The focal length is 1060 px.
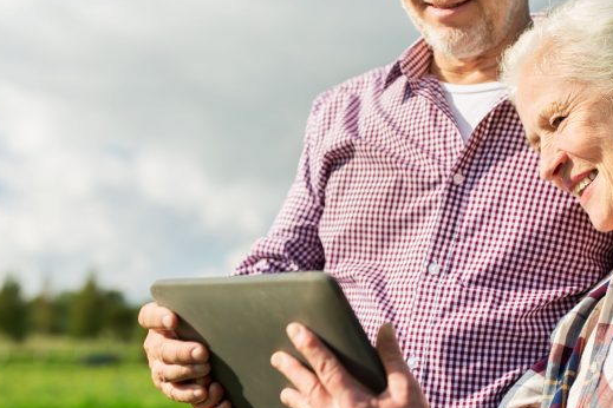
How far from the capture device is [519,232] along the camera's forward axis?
2.14 metres

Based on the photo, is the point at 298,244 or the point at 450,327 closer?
the point at 450,327

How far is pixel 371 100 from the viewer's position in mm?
2542

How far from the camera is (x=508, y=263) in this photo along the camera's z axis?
2.14 m

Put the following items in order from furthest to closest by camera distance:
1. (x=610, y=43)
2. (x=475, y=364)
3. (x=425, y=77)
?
(x=425, y=77) → (x=475, y=364) → (x=610, y=43)

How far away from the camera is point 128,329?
60392 millimetres

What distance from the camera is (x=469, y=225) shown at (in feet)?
7.21

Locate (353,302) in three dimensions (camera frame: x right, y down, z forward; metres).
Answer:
(0.11, 0.22, 2.36)

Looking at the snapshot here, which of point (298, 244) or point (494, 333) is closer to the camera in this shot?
point (494, 333)

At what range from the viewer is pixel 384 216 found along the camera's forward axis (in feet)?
7.79

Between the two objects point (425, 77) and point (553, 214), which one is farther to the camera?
point (425, 77)

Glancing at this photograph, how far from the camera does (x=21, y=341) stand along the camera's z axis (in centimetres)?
5971

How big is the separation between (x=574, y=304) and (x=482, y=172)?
1.13ft

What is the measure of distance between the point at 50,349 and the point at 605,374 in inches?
2183

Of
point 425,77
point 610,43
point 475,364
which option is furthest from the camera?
point 425,77

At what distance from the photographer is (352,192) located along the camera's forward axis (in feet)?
8.08

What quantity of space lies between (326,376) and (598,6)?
809 mm

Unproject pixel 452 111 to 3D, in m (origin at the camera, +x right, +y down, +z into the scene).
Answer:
(0.33, -0.21, 2.40)

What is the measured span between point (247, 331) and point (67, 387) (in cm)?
2927

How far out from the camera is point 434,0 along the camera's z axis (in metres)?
2.31

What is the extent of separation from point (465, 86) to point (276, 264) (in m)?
0.61

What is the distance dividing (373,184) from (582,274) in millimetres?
544

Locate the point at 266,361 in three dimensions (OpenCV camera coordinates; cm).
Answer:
(-7, 26, 177)
